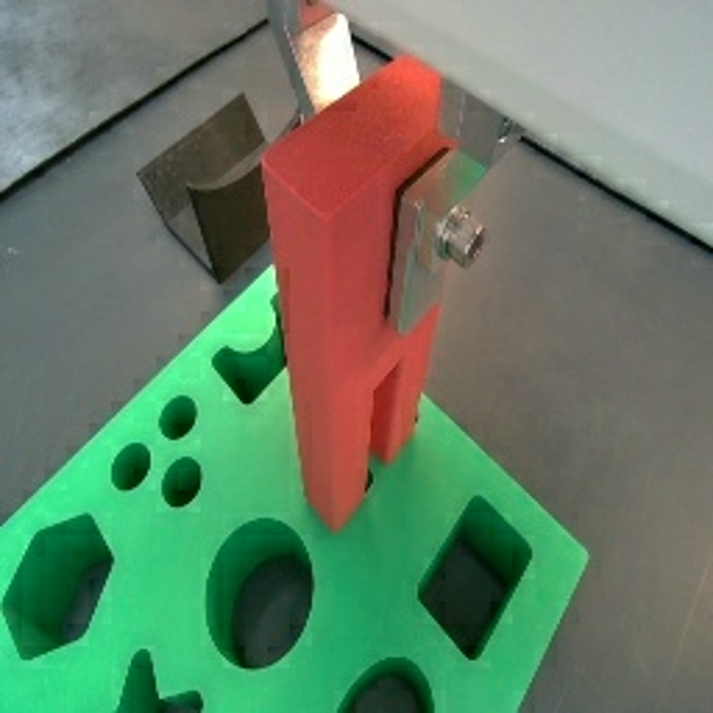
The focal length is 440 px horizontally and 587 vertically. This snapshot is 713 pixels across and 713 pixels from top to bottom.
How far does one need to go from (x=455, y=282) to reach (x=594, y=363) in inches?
4.37

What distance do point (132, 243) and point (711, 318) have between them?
1.554 ft

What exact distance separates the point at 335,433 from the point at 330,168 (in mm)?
77

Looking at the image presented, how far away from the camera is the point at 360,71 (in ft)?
1.61

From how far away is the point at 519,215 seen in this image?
0.38m

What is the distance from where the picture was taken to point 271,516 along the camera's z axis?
0.23 meters

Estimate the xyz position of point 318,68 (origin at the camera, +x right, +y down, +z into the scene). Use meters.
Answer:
(-0.008, -0.063, 0.126)

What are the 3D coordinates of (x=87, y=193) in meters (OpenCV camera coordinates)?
(-0.252, -0.121, 0.419)

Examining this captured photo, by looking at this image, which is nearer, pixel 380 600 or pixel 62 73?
pixel 380 600

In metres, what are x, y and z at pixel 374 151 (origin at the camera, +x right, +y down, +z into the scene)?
(0.007, -0.039, 0.108)

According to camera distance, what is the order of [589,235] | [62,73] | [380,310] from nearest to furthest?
1. [380,310]
2. [589,235]
3. [62,73]

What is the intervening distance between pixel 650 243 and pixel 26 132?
0.59m

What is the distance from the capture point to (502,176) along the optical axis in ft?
1.33

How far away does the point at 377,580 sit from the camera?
0.21 m

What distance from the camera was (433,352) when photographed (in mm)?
325

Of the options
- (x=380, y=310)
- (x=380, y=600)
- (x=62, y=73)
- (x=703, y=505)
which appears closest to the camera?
(x=380, y=310)

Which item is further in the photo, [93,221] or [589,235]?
[93,221]

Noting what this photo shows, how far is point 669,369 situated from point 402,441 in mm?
218

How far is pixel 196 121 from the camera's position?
46.4cm

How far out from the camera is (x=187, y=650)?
0.655ft

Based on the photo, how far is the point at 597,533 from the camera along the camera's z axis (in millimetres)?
262

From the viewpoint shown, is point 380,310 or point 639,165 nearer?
point 639,165

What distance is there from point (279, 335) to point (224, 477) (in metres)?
0.09
